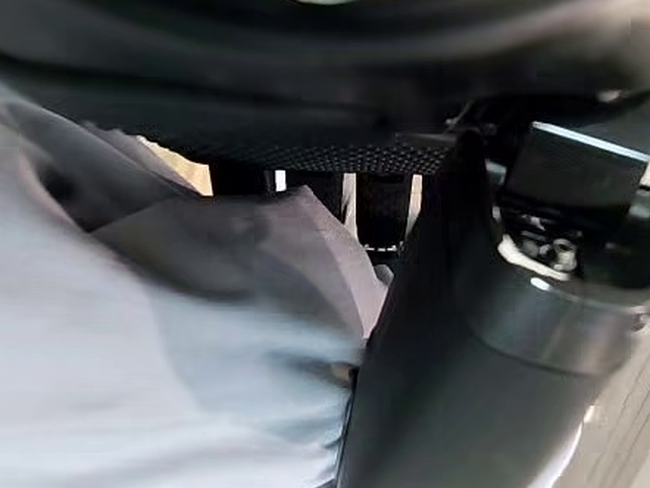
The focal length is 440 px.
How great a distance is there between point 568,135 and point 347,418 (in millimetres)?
73

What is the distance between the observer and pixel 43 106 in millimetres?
65

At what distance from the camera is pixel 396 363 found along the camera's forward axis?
0.266 ft

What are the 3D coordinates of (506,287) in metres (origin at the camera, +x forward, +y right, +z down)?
(0.059, 0.025, 0.006)

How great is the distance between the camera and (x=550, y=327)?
0.06 metres

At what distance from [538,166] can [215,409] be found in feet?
0.26

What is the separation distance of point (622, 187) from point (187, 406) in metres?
0.09

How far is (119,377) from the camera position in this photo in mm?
98

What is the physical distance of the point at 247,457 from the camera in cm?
10.0

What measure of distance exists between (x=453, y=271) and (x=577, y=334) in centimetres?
1.9

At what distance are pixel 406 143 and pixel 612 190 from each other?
3.2cm

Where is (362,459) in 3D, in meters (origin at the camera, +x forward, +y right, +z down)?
(0.093, 0.008, 0.046)

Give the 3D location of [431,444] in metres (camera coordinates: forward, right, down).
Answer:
(0.080, 0.020, 0.037)

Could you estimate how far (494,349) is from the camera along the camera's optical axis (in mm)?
64

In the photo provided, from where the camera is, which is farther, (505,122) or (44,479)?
(44,479)

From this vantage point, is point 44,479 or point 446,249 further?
point 44,479

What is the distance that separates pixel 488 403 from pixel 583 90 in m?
0.05

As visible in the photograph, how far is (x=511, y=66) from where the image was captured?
0.05 metres

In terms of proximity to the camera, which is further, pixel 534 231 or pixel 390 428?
pixel 390 428

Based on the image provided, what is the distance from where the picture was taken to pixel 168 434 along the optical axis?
0.321ft

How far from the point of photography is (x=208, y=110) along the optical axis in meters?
0.06
